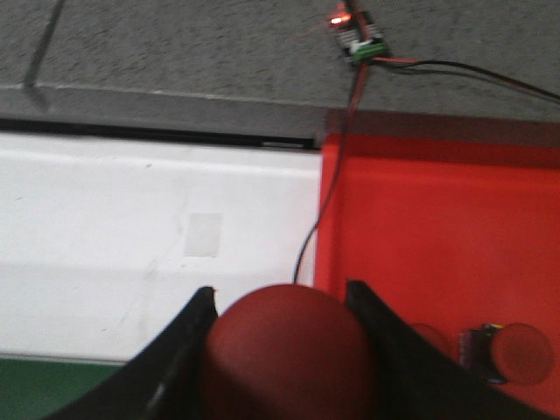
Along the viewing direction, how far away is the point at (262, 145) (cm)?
It's about 42.3 cm away.
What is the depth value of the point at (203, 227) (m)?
I'd estimate 0.391 m.
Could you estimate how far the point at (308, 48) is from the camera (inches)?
Depth: 13.5 in.
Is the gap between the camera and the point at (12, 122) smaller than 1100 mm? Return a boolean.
true
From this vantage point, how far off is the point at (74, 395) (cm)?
27.7 cm or so.
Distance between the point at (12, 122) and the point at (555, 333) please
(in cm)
52.6 cm
